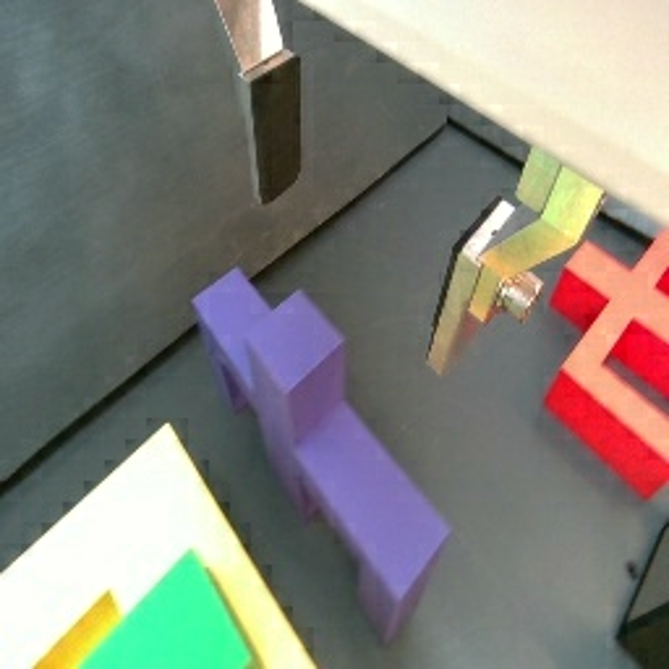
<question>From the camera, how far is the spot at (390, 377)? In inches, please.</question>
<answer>The depth is 11 inches.</answer>
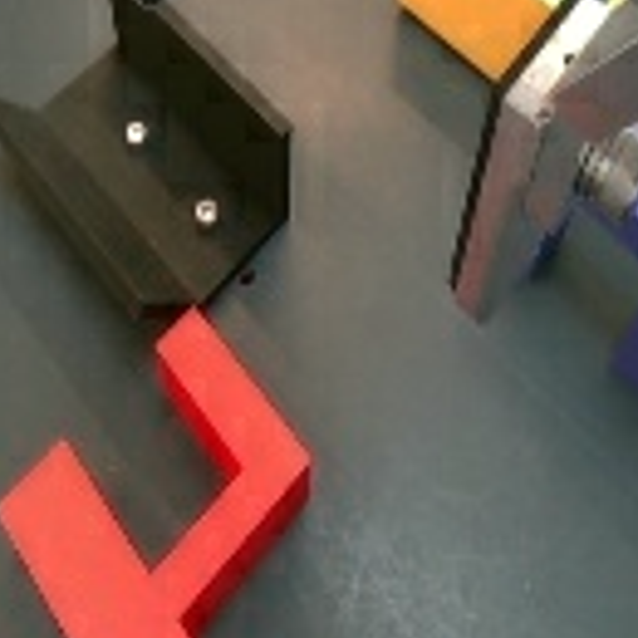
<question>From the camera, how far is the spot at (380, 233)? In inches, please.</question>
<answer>The depth is 14 inches.</answer>
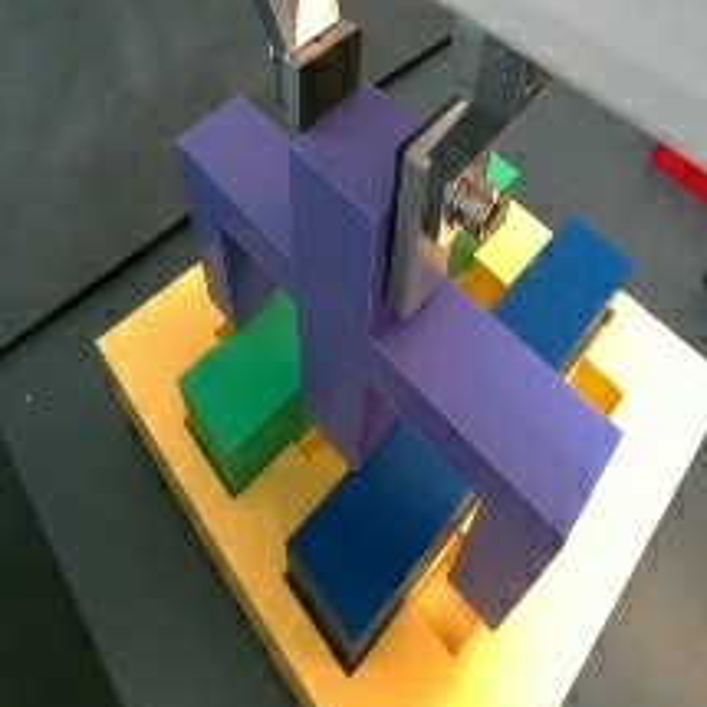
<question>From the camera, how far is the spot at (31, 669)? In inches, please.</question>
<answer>The depth is 7 inches.</answer>
